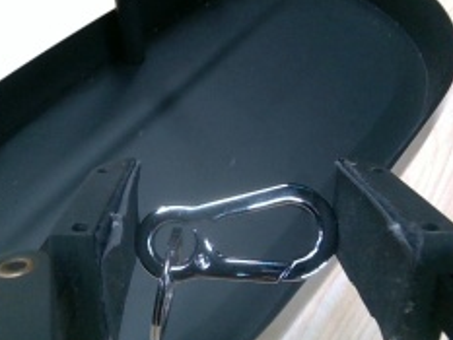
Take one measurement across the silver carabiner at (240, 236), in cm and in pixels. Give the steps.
Actual size: about 4.6 cm
Endpoints: (136, 246), (335, 228)
Size in pixels = sqrt((335 - 136)^2 + (246 - 228)^2) = 200 px
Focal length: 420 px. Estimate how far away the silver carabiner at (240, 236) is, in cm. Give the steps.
Depth = focal length * actual size / size in pixels = 420 * 4.6 / 200 = 9.7 cm
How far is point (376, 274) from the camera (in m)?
0.082
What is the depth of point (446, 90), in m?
0.204
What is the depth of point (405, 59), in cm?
25.3
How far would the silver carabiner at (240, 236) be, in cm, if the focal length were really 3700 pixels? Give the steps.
Depth = focal length * actual size / size in pixels = 3700 * 4.6 / 200 = 85.1 cm
